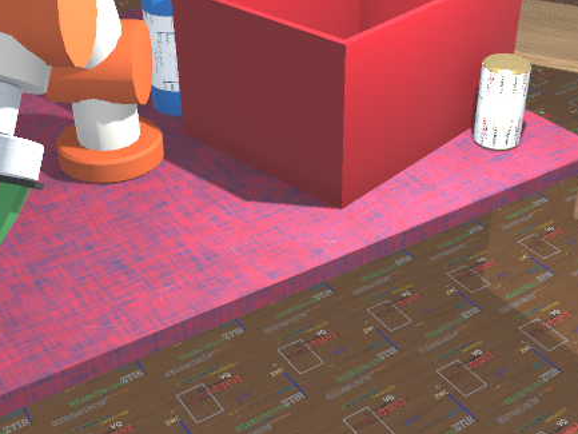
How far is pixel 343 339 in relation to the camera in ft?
6.477

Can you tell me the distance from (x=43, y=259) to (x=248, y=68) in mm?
345

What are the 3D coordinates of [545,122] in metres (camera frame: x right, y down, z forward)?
(0.385, -0.143, 1.268)

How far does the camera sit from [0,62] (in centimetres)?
71.8

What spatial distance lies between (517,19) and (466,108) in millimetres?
154

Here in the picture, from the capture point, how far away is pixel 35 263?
38.95 inches

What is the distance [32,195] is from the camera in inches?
43.81

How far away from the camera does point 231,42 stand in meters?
1.087

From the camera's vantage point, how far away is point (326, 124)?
1030 millimetres

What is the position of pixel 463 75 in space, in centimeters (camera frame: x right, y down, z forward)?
(24.4, -19.7, 118.1)

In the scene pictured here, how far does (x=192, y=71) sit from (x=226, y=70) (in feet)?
0.233

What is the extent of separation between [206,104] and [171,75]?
4.50 inches

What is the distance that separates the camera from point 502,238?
2.306 metres

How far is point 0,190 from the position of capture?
2.415 feet

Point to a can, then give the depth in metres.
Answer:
(501, 100), 1.151 metres
